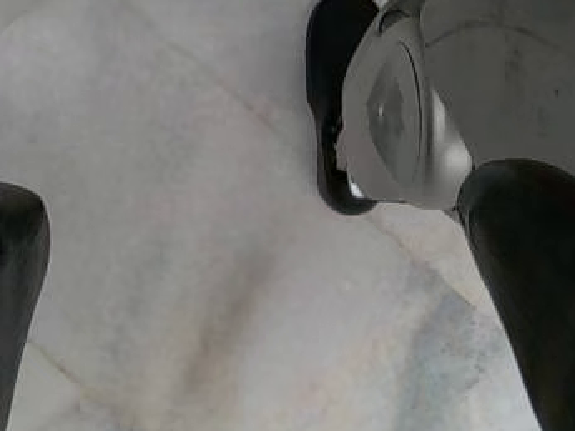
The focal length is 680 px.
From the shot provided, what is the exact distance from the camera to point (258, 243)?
0.618 metres

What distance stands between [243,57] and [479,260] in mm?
502

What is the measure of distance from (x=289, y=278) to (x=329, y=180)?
99 mm

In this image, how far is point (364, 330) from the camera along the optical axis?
64.4cm

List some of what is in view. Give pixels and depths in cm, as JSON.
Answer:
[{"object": "pale tiles", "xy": [178, 272], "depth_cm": 61.8}]

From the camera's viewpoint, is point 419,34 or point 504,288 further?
point 419,34

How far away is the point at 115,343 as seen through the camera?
2.060ft

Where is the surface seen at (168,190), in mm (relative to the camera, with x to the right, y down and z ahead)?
(-108, -23, 601)

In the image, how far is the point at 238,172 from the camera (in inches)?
23.71

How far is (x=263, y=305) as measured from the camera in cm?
63.1

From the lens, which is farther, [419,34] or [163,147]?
[163,147]

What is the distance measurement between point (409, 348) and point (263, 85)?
0.279m

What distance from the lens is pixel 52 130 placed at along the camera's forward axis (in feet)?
1.902

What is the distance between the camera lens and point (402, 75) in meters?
0.260

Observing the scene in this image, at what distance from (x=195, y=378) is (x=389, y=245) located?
22.0 centimetres

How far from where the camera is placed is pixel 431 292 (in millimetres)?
638

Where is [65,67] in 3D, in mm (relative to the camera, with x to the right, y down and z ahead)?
(-194, -130, 567)

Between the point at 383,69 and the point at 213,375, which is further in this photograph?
the point at 213,375
